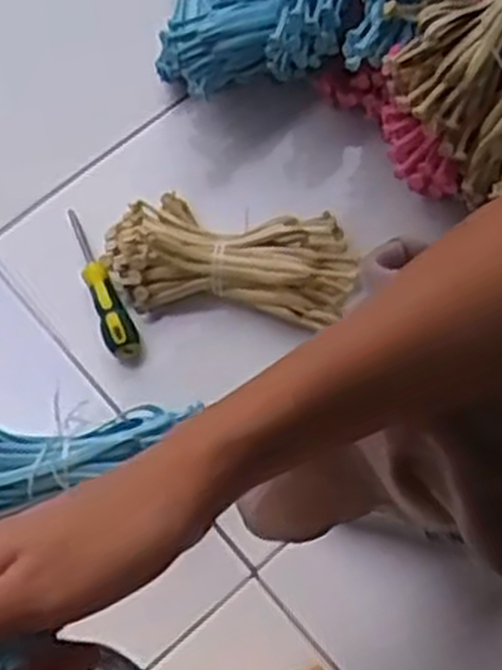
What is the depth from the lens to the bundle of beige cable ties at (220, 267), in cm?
85.6
